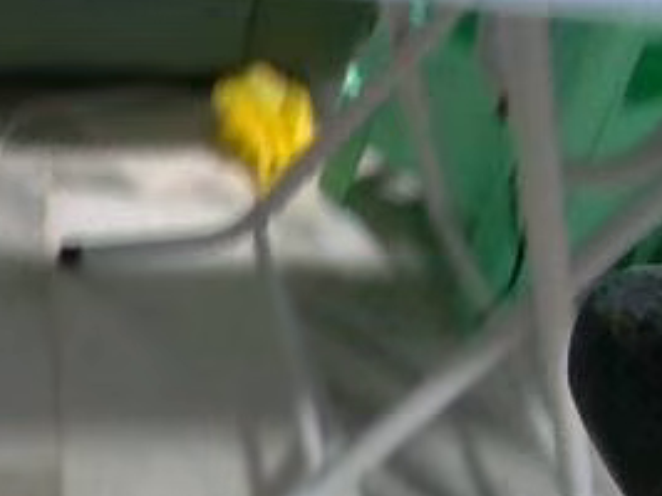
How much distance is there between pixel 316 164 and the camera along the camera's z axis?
3.335 feet

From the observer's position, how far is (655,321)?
0.309 feet

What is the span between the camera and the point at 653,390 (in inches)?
3.69

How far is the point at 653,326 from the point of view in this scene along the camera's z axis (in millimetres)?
94

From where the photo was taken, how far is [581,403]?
10.6 cm

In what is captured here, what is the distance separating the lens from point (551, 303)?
2.219 feet

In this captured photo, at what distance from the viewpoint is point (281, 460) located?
1008mm

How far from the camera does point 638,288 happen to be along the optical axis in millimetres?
100

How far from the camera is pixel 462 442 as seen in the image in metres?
1.083
